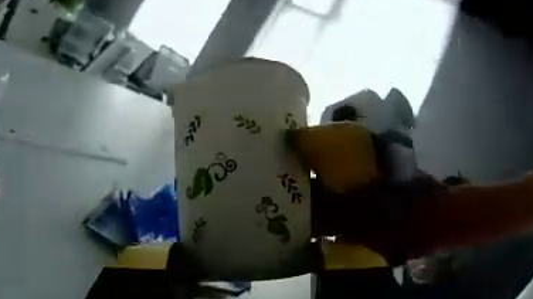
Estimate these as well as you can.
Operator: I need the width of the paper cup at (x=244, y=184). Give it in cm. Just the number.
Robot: 5.0
